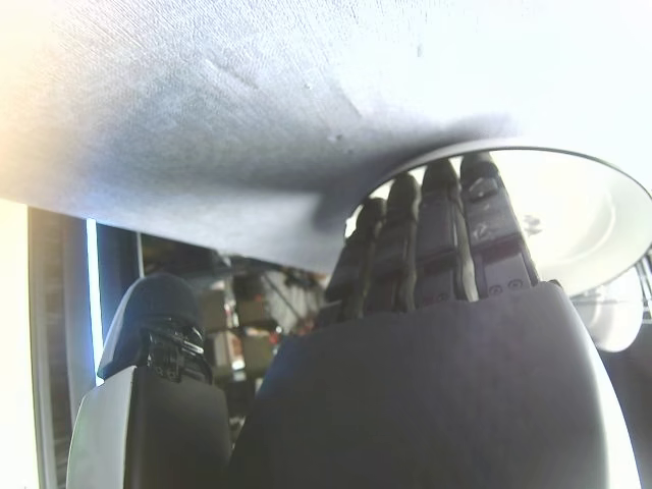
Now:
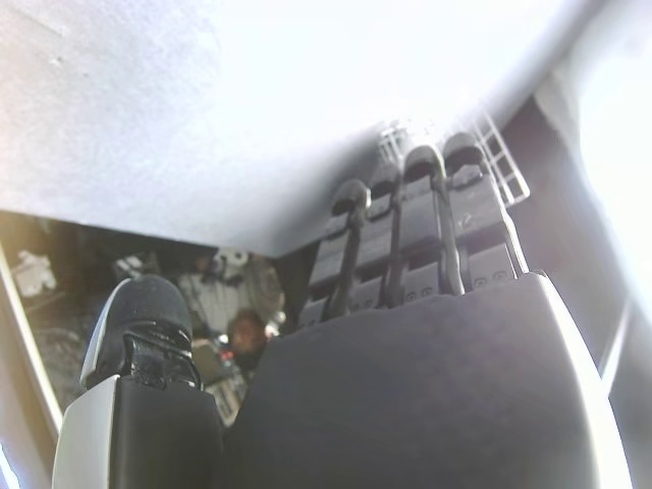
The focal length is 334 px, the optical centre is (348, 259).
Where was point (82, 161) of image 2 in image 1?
[280, 213]
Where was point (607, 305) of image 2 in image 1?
out of view
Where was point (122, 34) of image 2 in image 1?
[413, 114]
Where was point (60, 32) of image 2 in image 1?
[356, 108]
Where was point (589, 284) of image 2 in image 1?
out of view
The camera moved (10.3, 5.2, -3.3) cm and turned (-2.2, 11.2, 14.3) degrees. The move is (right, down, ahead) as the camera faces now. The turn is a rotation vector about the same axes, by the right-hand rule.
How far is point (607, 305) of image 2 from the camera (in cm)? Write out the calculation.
Match in image 1: out of view, so can't triangulate
Depth ≈ 59.2 cm
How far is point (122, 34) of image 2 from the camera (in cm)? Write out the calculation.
Match in image 1: (413, 114)
Lens distortion: small
Without the rotation = (413, 114) rotated by (2.2, -11.2, -14.3) degrees = (309, 96)
Shift in x = 309 - 122 = 187 px
Pixels from centre = 309 - 348 = -39 px
Depth = (focal length * move right - pixels from centre * move ahead) / shift = (334 * 10.3 - (-39) * (-3.3)) / 187 = (3440.2 - 128.7) / 187 = 3311.5 / 187 = 17.7 cm
